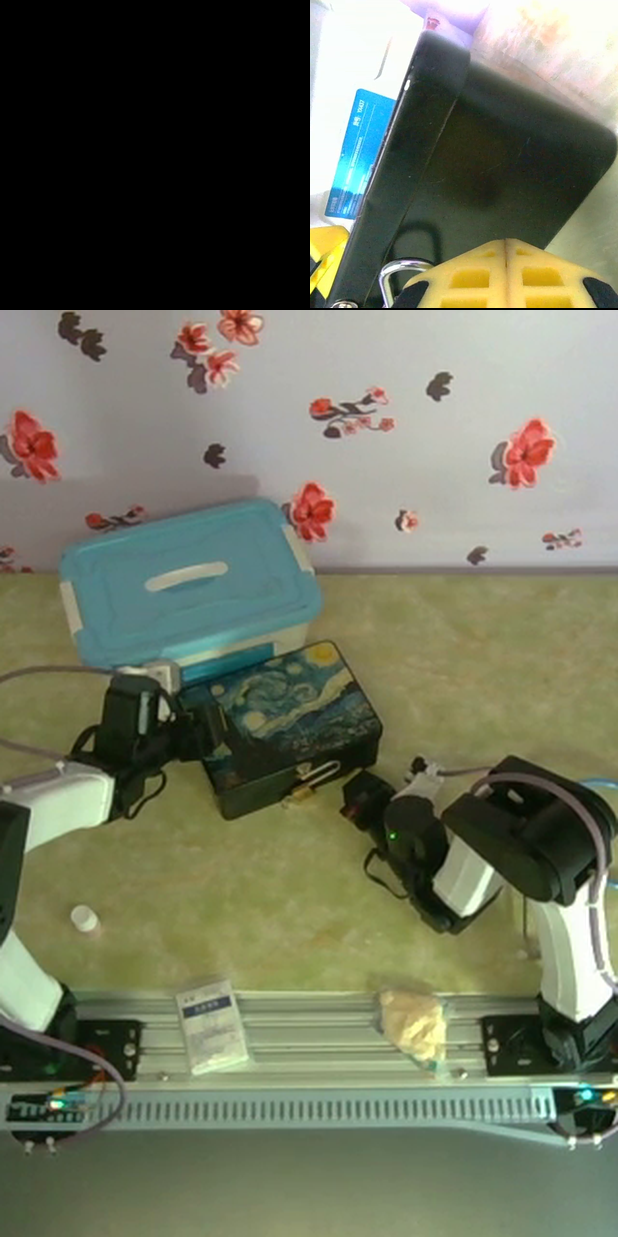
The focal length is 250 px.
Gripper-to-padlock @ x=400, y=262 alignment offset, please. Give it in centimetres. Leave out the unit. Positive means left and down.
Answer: [4.2, 0.9]
